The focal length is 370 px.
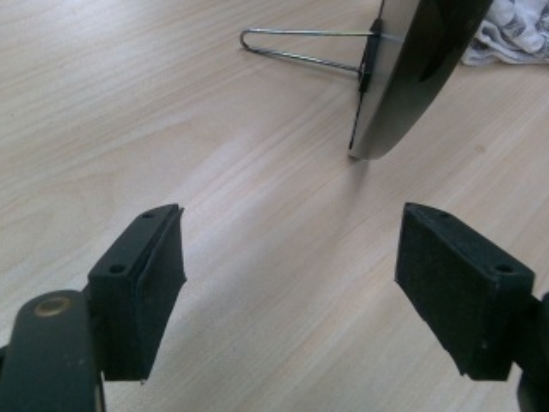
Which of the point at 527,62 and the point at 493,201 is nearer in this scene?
the point at 493,201

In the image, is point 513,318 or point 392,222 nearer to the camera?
point 513,318

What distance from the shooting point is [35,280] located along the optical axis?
0.137 m

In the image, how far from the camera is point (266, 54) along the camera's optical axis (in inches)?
8.46

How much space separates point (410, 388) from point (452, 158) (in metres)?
0.123

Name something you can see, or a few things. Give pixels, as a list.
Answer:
- wire stand [302,47]

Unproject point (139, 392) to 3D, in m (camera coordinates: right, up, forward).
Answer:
(-0.048, -0.066, 0.130)

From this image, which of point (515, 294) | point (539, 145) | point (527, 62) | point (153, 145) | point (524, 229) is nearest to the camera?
point (515, 294)

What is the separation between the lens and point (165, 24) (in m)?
0.208

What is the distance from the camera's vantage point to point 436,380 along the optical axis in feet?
0.507

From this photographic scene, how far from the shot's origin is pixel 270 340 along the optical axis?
5.80 inches

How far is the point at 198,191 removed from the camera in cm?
16.8

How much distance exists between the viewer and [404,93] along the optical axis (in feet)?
0.388

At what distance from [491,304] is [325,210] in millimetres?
112

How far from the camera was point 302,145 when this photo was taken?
7.56 inches

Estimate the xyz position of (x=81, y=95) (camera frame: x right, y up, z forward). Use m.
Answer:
(-0.095, 0.054, 0.177)

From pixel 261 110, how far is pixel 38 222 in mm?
117

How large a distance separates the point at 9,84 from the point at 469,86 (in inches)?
10.18
